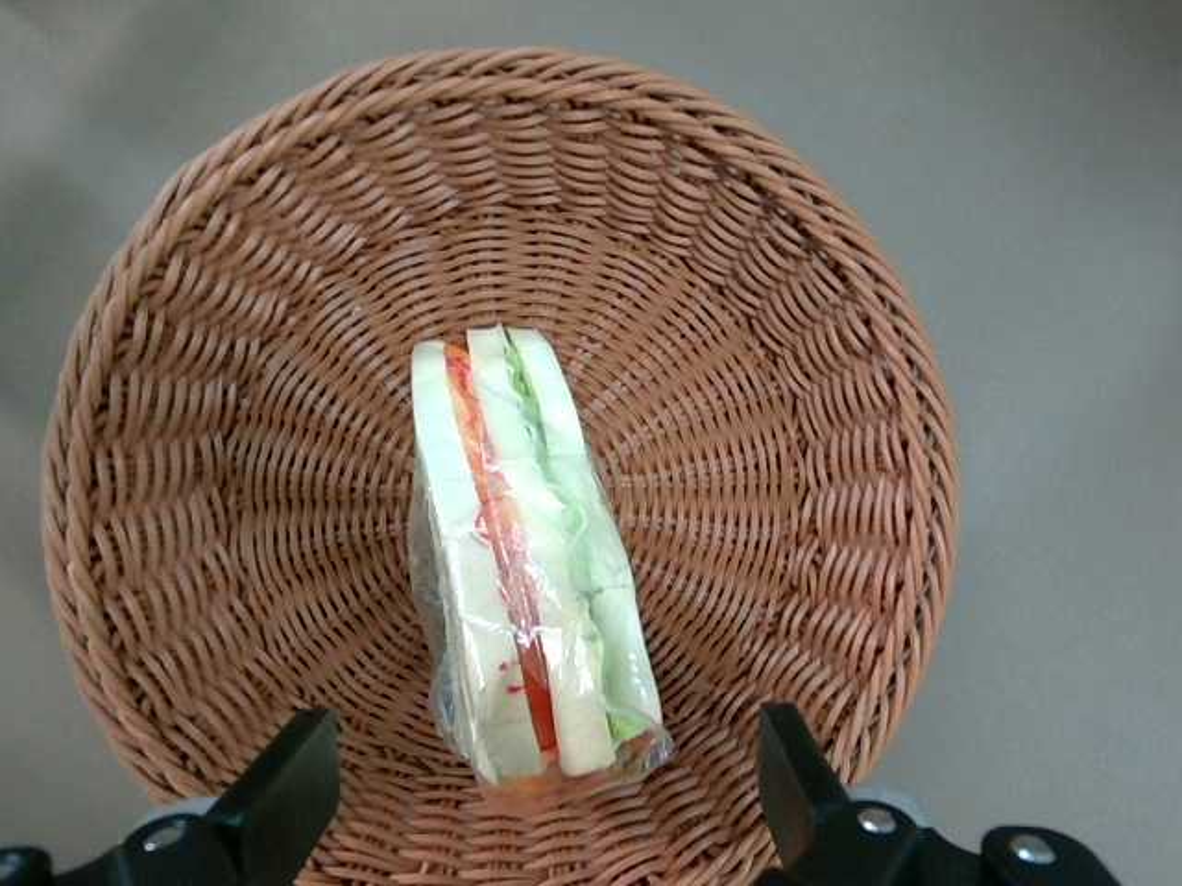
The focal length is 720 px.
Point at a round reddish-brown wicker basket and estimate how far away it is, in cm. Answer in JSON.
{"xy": [205, 371], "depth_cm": 25.3}
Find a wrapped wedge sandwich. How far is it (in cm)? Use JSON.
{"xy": [527, 563], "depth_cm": 19.0}
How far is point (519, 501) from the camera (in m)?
0.203
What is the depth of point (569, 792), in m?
0.179
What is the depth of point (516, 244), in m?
0.269
